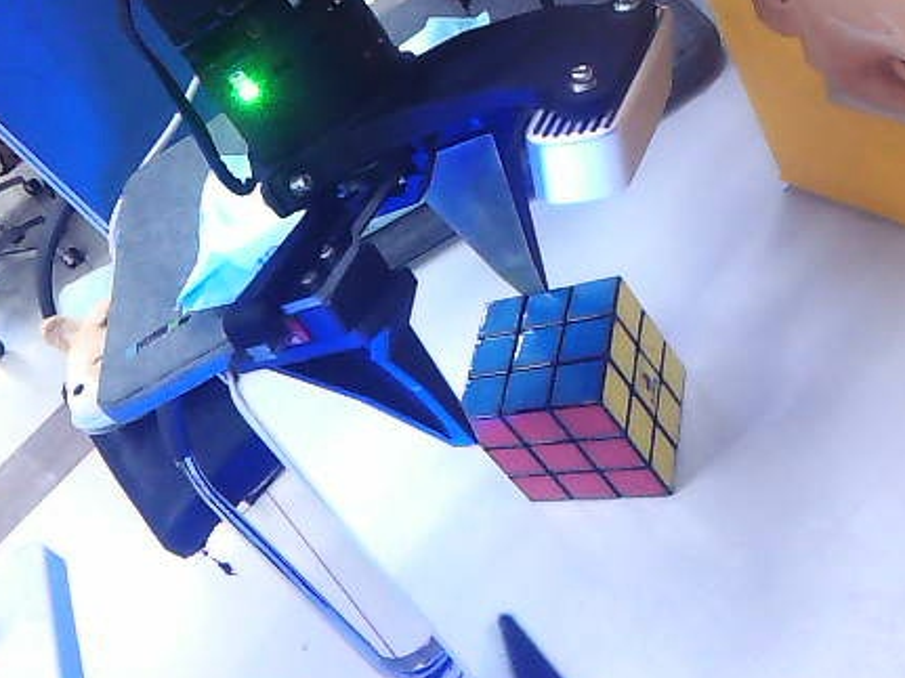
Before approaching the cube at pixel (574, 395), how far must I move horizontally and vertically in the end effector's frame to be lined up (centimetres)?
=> Move the gripper 9.0 centimetres right and 12.5 centimetres down.
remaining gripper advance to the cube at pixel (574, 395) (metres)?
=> About 0.191 metres, forward only.
